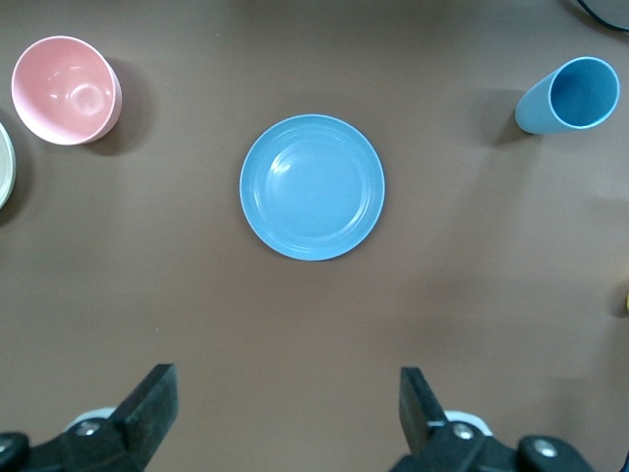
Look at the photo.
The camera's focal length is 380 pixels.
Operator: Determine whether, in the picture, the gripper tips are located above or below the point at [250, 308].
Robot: below
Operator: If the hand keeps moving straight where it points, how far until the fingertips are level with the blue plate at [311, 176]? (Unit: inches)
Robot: 15.4 inches
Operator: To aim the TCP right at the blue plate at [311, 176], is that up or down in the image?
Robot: up
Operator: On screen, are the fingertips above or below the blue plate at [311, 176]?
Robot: below
